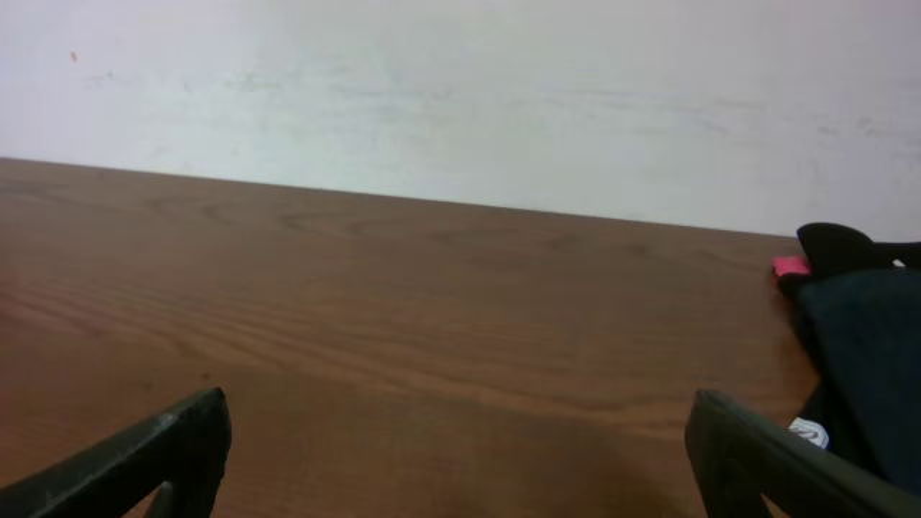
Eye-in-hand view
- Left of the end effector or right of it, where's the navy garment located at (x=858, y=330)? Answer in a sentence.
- Measured against the claw, the navy garment located at (x=858, y=330) lies right.
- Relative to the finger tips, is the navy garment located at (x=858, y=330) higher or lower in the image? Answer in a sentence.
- The navy garment located at (x=858, y=330) is higher in the image.
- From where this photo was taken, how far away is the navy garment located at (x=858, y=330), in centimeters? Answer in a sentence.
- The navy garment located at (x=858, y=330) appears at a camera distance of 36.8 cm.
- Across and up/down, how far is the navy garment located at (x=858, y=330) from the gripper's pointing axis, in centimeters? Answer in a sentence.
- It's 31.8 cm to the right and 13.5 cm down in the gripper's frame.
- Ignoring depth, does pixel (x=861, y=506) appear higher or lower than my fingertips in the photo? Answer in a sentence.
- Pixel (x=861, y=506) is lower in the photo.
